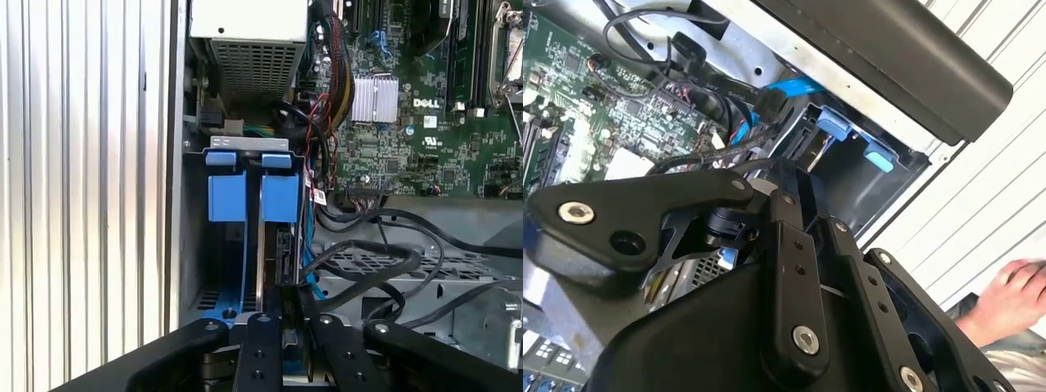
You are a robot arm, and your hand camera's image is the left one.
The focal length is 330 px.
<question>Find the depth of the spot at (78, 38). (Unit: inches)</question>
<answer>12.9 inches</answer>
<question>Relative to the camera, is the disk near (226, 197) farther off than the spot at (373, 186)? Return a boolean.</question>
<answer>false</answer>
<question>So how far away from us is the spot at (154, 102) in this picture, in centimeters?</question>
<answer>33.5 centimeters</answer>
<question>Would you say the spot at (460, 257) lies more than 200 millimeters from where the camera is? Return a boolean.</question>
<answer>true</answer>
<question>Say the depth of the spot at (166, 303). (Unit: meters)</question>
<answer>0.176 meters</answer>
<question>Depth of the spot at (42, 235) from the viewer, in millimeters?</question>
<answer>335 millimeters</answer>
